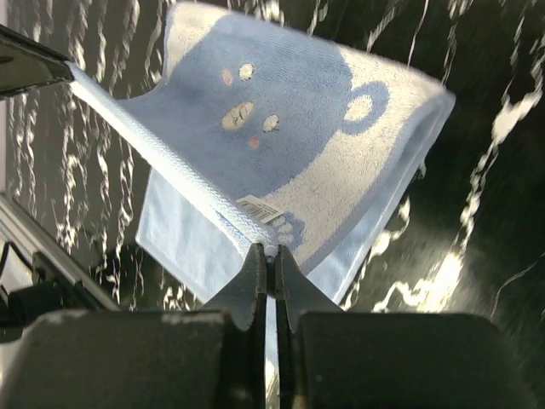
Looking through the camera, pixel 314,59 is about 23.7 cm away.
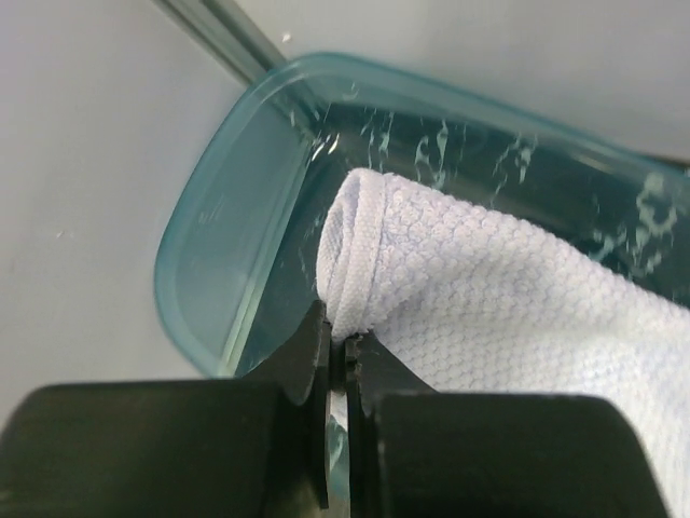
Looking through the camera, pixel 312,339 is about 10.6 cm away.
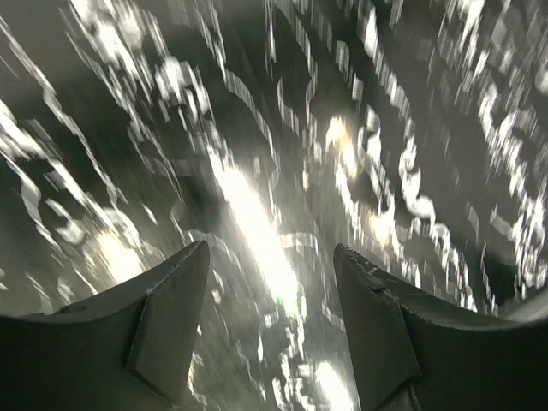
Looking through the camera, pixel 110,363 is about 6.3 cm away.
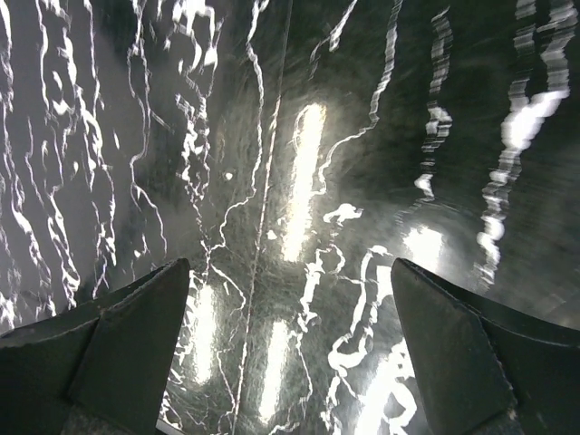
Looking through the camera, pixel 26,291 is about 40.5 cm away.
